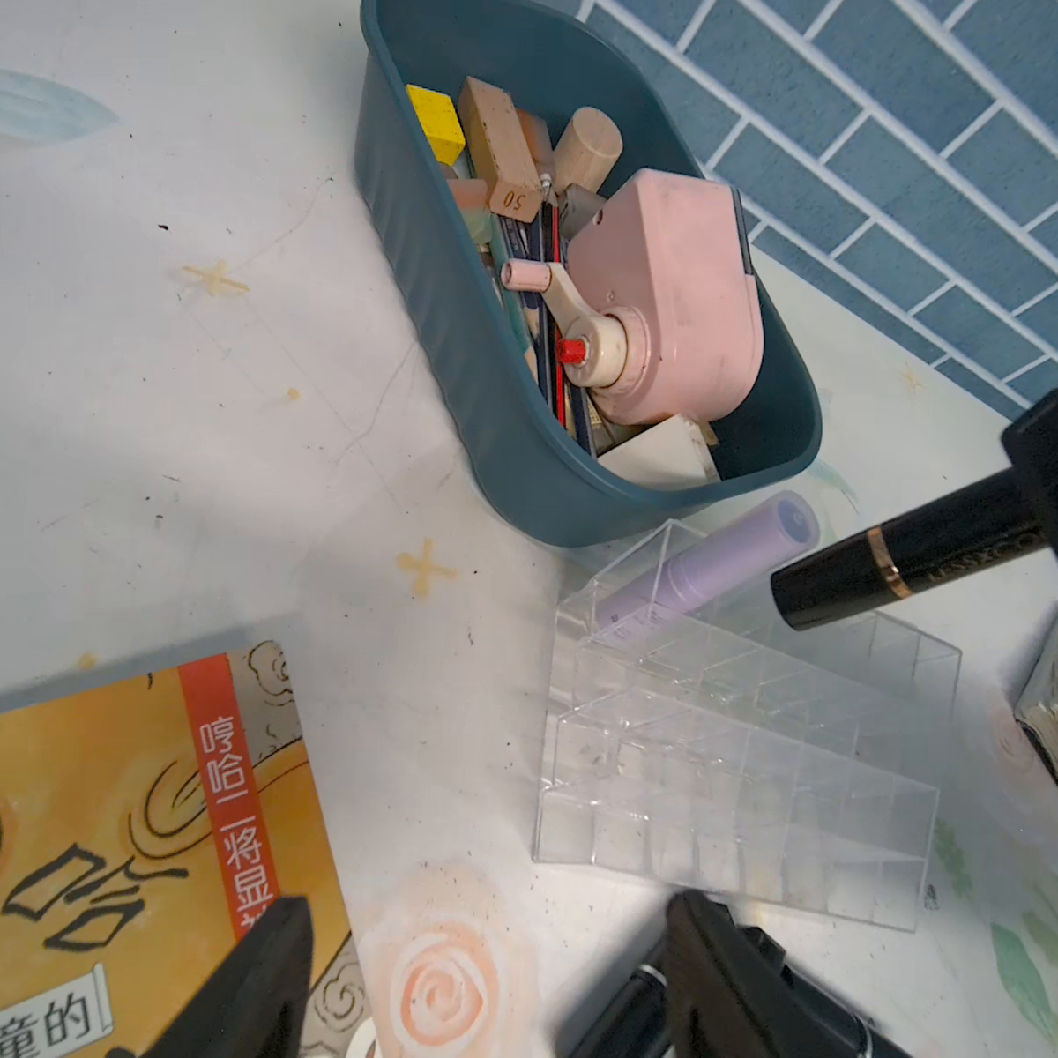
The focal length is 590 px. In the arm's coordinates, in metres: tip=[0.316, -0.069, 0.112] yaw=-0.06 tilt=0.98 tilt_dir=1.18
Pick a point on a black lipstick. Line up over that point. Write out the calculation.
Black lipstick: at (878, 573)
Spot straight below the gripper: (340, 883)
Error right in the picture ≈ 0.081 m
Error up in the picture ≈ 0.059 m
Picture right, in the arm's axes = (cos(yaw), sin(yaw)) = (cos(-0.06), sin(-0.06)) = (0.998, -0.060)
Picture up, in the arm's axes = (-sin(yaw), cos(yaw)) = (0.060, 0.998)
Move = error right · picture right + error up · picture up = 0.081 · (0.998, -0.060) + 0.059 · (0.060, 0.998) = (0.084, 0.054) m
New position = tip + move = (0.316, -0.069) + (0.084, 0.054) = (0.400, -0.015) m
Length of the move = √(0.084² + 0.054²) = 0.100 m
Lined up before the move (within 0.02 m)? 0.100 ≥ 0.02, so no
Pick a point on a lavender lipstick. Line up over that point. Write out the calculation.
Lavender lipstick: at (715, 558)
Spot straight below the gripper: (340, 883)
Error right in the picture ≈ 0.080 m
Error up in the picture ≈ 0.080 m
Picture right, in the arm's axes = (cos(yaw), sin(yaw)) = (cos(-0.06), sin(-0.06)) = (0.998, -0.060)
Picture up, in the arm's axes = (-sin(yaw), cos(yaw)) = (0.060, 0.998)
Move = error right · picture right + error up · picture up = 0.080 · (0.998, -0.060) + 0.080 · (0.060, 0.998) = (0.085, 0.075) m
New position = tip + move = (0.316, -0.069) + (0.085, 0.075) = (0.401, 0.006) m
Length of the move = √(0.085² + 0.075²) = 0.113 m
Lined up before the move (within 0.02 m)? 0.113 ≥ 0.02, so no
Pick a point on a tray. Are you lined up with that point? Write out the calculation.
Tray: at (440, 303)
Spot straight below the gripper: (340, 883)
Error right in the picture ≈ 0.010 m
Error up in the picture ≈ 0.188 m
Picture right, in the arm's axes = (cos(yaw), sin(yaw)) = (cos(-0.06), sin(-0.06)) = (0.998, -0.060)
Picture up, in the arm's axes = (-sin(yaw), cos(yaw)) = (0.060, 0.998)
Move = error right · picture right + error up · picture up = 0.010 · (0.998, -0.060) + 0.188 · (0.060, 0.998) = (0.021, 0.187) m
New position = tip + move = (0.316, -0.069) + (0.021, 0.187) = (0.337, 0.118) m
Length of the move = √(0.021² + 0.187²) = 0.188 m
Lined up (within 0.02 m)? 0.188 ≥ 0.02, so no
